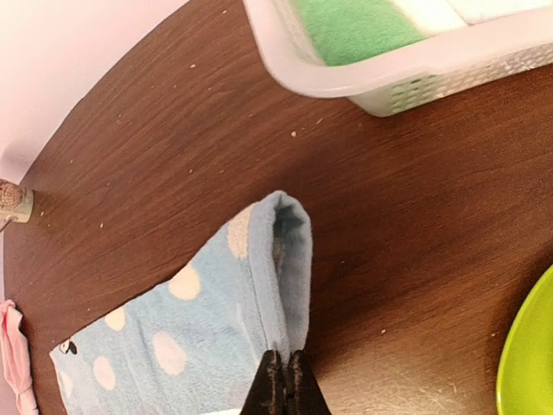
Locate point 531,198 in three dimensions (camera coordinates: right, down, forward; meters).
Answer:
(0.167, -0.005, 0.145)

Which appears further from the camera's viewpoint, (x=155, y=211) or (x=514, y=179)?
(x=155, y=211)

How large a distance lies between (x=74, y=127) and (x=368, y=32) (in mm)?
515

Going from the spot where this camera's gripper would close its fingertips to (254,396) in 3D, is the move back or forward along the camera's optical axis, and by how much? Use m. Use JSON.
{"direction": "back", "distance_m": 0.028}

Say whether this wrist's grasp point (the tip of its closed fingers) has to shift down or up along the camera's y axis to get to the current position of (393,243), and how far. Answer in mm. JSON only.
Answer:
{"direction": "up", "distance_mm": 30}

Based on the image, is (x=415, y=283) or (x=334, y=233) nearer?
(x=415, y=283)

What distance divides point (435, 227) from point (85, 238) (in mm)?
402

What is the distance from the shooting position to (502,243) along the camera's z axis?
0.151 m

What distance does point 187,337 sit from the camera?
227 millimetres

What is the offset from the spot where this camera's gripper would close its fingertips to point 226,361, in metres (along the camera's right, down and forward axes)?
(-0.044, 0.068, 0.114)

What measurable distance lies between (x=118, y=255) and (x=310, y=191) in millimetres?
231

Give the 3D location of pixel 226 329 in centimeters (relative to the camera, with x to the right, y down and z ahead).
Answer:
(-4.2, 9.6, 21.1)

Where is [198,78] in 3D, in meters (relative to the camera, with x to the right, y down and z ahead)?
(-0.092, -0.141, 0.297)

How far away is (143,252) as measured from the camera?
10.93 inches

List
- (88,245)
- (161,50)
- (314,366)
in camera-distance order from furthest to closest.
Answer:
(161,50)
(88,245)
(314,366)

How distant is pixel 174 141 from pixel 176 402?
0.261 meters

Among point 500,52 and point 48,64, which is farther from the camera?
point 48,64

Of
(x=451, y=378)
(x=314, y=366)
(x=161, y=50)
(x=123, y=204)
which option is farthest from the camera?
(x=161, y=50)

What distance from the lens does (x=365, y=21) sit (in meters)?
0.133

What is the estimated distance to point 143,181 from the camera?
0.299m

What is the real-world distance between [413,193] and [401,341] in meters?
0.098

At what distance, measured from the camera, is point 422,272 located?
0.559 feet

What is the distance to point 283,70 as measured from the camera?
0.384 feet

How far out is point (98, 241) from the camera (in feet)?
1.047

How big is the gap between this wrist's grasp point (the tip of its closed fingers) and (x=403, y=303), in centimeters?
11.1

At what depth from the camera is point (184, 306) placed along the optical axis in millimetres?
235

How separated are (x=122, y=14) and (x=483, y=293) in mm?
538
